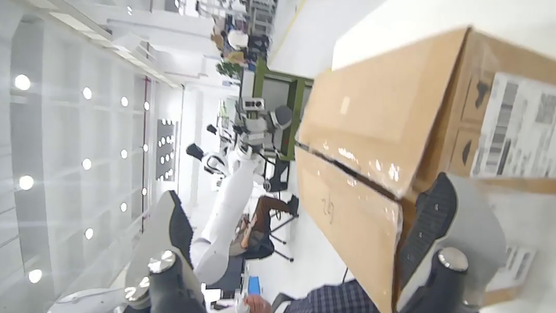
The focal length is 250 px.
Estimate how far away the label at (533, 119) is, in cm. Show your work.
Actual size ≈ 7.5 cm
Edge pixels: (519, 178), (543, 82)
Size in pixels = √((543 − 519)² + (178 − 82)²) = 99 px
Depth = focal length × actual size ÷ size in pixels = 250 × 7.5 ÷ 99 = 18.9 cm
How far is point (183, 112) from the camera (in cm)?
603.3
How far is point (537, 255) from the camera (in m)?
0.235
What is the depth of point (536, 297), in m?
0.233
